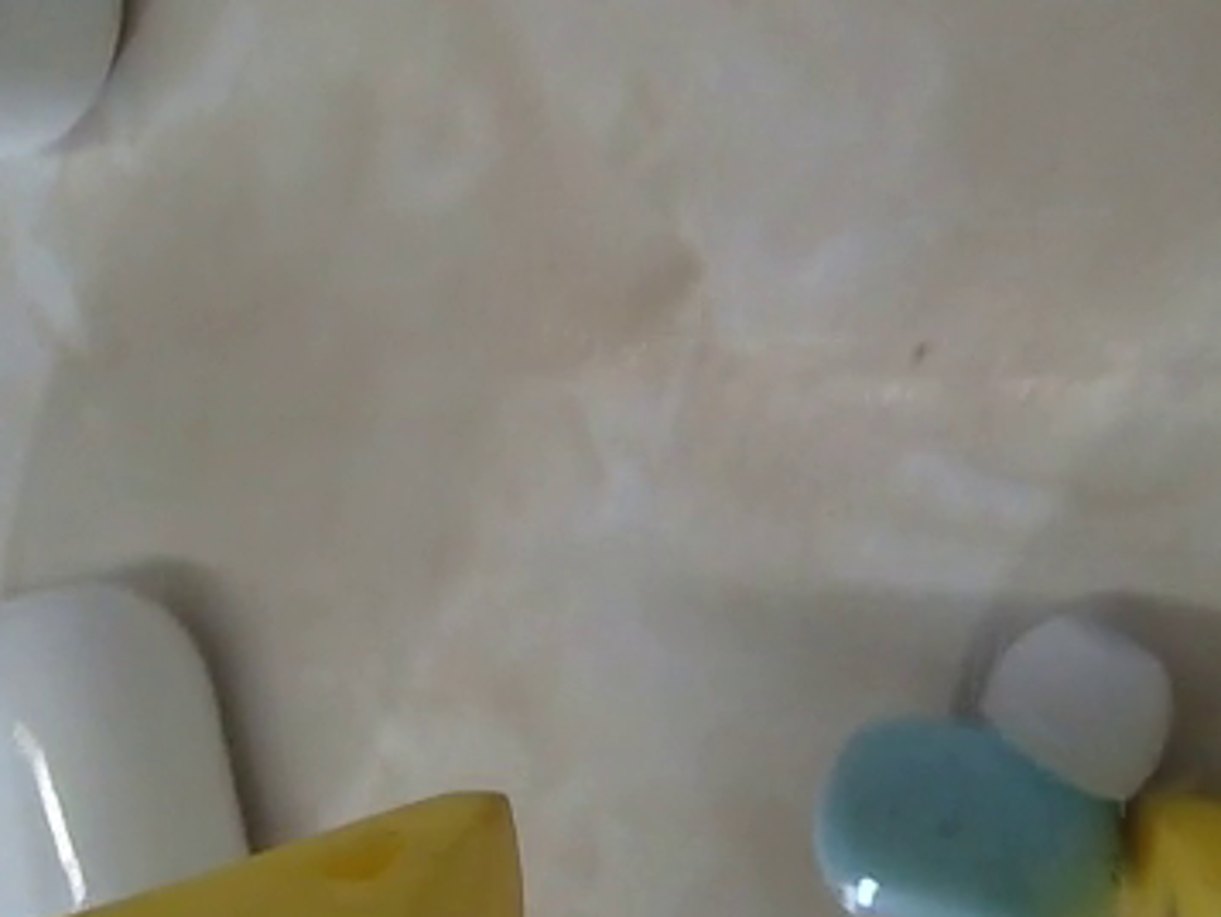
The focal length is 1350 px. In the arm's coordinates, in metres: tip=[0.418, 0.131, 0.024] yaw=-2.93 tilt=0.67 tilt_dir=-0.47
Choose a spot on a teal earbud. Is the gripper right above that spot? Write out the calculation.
Teal earbud: at (966, 836)
Going straight down, the gripper lands at: (820, 861)
Offset right in the image ≈ 0.012 m
Offset up in the image ≈ 0.006 m
Image right, in the arm's axes = (cos(yaw), sin(yaw)) = (cos(-2.93), sin(-2.93)) = (-0.978, -0.210)
Image up, in the arm's axes = (-sin(yaw), cos(yaw)) = (0.210, -0.978)
Move = offset right · image right + offset up · image up = 0.012 · (-0.978, -0.210) + 0.006 · (0.210, -0.978) = (-0.010, -0.008) m
New position = tip + move = (0.418, 0.131) + (-0.010, -0.008) = (0.408, 0.123) m
Length of the move = √((-0.010)² + (-0.008)²) = 0.013 m
Lined up (within 0.02 m)? 0.013 < 0.02, so yes
